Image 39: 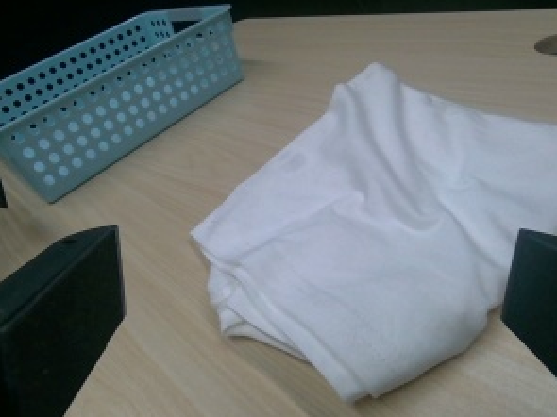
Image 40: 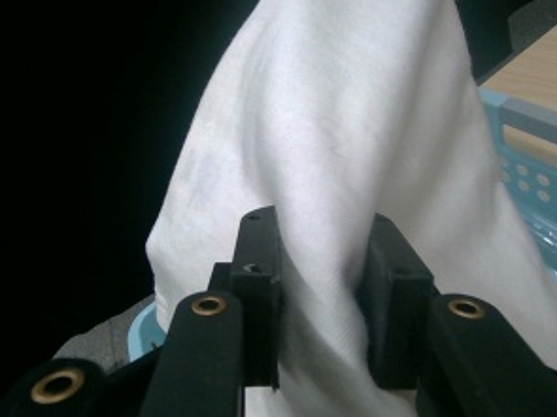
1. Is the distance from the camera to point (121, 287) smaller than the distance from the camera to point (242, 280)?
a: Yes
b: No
b: No
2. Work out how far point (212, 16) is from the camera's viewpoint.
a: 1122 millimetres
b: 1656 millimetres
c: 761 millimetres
c: 761 millimetres
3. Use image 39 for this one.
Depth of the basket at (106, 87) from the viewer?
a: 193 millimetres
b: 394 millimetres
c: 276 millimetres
b: 394 millimetres
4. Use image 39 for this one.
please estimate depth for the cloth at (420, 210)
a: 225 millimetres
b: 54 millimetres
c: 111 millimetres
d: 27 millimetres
a: 225 millimetres
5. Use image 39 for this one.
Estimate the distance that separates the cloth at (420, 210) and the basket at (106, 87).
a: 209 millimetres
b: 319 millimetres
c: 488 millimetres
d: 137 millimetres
b: 319 millimetres
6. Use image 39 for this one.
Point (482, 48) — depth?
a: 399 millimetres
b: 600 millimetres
a: 399 millimetres
